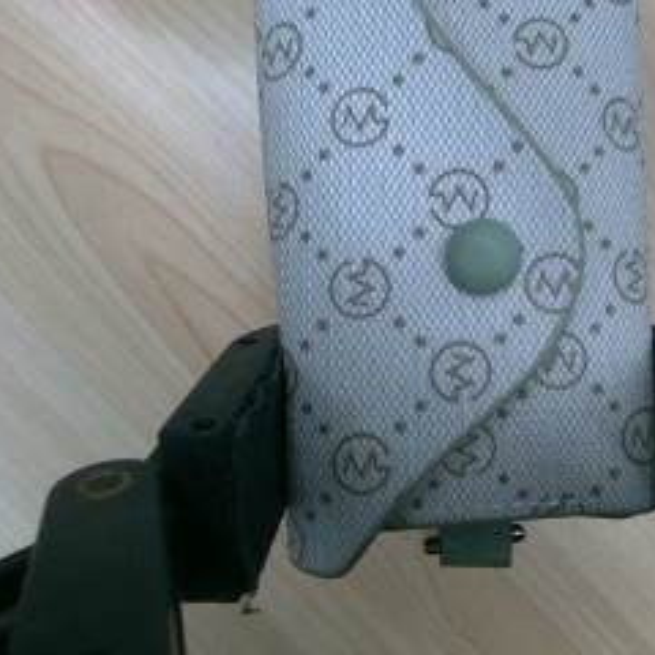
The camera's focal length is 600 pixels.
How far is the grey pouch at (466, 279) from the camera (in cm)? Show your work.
Physical span: about 5.4 cm
Edges: (280, 288), (645, 271)
Apparent span = sqrt((645 - 280)^2 + (288 - 271)^2) = 365 px
Depth = focal length * physical span / apparent span = 600 * 5.4 / 365 = 8.9 cm
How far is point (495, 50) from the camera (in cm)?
8.3
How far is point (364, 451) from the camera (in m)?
0.09
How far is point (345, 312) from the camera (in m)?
0.08
